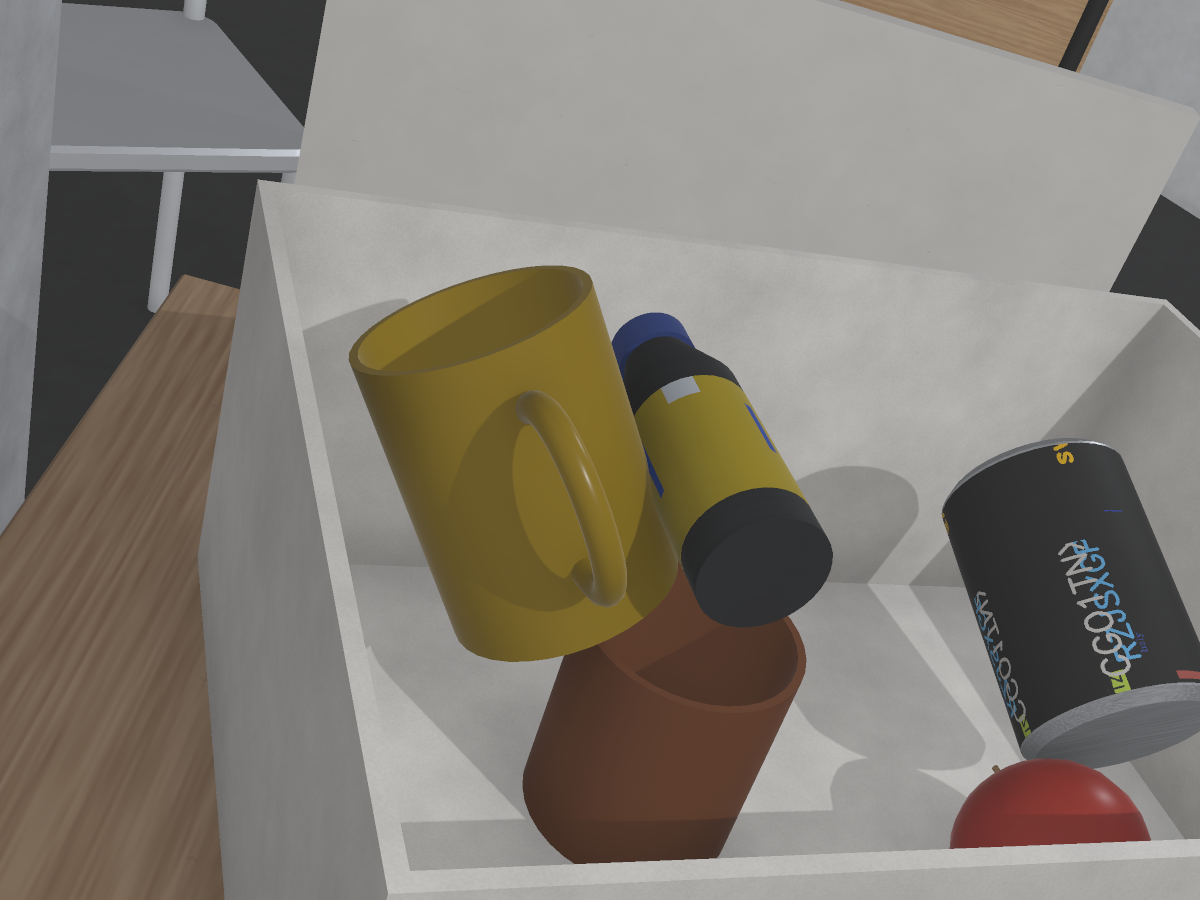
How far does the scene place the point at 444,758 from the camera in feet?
1.765

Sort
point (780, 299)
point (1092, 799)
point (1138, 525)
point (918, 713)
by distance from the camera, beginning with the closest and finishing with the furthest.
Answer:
1. point (1092, 799)
2. point (1138, 525)
3. point (780, 299)
4. point (918, 713)

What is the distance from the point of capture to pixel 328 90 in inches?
42.85

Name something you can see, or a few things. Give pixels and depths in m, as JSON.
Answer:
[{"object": "mug", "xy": [655, 744], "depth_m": 0.477}, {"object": "can", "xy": [1075, 604], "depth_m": 0.528}]

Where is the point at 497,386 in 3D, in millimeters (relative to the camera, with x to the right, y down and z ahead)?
(-30, -19, 429)

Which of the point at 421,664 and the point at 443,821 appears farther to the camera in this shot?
the point at 421,664

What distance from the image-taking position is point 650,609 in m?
0.476

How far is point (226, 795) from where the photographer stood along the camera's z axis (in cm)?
47.8

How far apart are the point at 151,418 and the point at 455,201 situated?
19.98 inches

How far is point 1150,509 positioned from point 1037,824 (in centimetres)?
19.9

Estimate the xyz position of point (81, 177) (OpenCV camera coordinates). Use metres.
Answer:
(-0.880, -0.462, 2.484)

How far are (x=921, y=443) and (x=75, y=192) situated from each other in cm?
209.2

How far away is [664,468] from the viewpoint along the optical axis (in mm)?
472

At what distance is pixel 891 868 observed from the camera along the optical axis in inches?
12.53

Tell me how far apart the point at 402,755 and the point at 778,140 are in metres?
0.682

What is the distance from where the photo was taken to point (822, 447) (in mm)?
645

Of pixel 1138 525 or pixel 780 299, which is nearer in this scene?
pixel 1138 525

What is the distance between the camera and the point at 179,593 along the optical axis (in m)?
0.575
